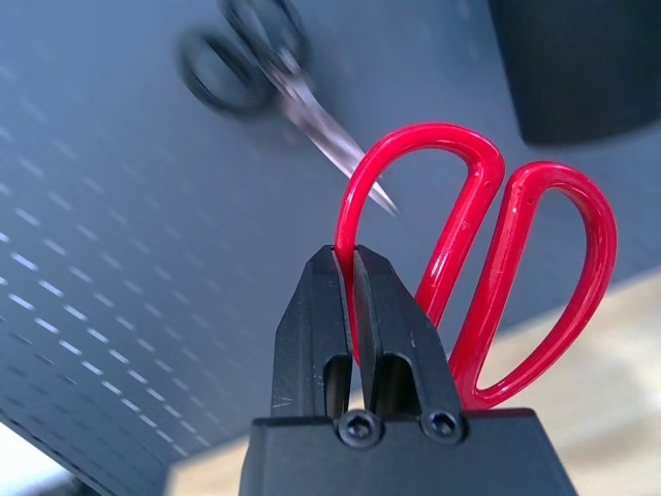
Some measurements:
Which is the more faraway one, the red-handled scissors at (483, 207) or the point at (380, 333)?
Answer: red-handled scissors at (483, 207)
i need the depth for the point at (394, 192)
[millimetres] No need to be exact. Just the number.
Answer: 267
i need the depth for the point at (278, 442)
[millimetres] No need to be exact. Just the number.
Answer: 62
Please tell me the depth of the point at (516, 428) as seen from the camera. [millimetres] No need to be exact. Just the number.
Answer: 65
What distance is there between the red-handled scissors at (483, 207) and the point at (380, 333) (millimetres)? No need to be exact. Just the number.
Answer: 62
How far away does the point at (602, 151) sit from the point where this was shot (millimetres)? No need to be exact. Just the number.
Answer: 270
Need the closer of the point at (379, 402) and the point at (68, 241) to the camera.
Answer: point at (379, 402)
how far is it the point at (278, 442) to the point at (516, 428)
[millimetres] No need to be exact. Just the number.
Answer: 38
